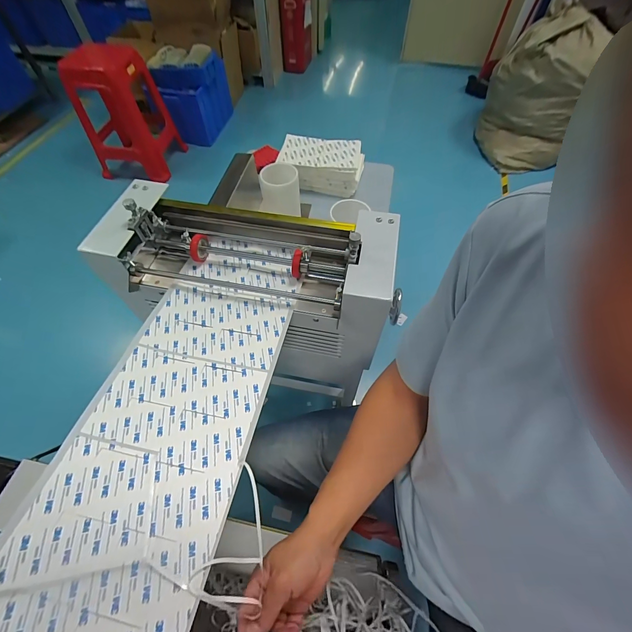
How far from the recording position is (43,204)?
1.678 metres

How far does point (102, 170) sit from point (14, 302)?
32.85 inches

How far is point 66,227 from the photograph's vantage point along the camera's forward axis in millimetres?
1762

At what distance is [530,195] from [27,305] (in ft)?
7.198

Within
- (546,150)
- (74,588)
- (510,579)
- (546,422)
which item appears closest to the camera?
(546,422)

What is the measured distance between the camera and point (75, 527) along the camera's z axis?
335 mm

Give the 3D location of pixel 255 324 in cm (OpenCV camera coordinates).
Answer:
(-9.6, 1.4, 50.3)

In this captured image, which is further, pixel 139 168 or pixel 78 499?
pixel 139 168

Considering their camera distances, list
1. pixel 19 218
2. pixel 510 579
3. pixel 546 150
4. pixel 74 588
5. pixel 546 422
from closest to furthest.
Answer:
1. pixel 546 422
2. pixel 510 579
3. pixel 74 588
4. pixel 19 218
5. pixel 546 150

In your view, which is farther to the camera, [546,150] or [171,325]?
[546,150]

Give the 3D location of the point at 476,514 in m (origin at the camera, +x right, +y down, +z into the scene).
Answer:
(0.148, 0.183, 0.293)

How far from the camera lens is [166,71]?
5.374 feet

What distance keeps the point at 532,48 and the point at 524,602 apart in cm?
232.3

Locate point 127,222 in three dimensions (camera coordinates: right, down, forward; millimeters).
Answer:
(-310, -154, 523)

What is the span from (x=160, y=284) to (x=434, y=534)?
0.557m

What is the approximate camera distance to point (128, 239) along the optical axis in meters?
0.528

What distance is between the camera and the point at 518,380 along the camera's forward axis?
0.734 ft

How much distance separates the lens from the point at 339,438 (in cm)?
57.0

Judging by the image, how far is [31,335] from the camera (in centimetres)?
166.4

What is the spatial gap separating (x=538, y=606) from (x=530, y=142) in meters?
2.361

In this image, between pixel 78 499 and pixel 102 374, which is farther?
pixel 102 374

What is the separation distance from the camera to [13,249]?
5.364 ft

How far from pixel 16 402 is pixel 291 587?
1836mm
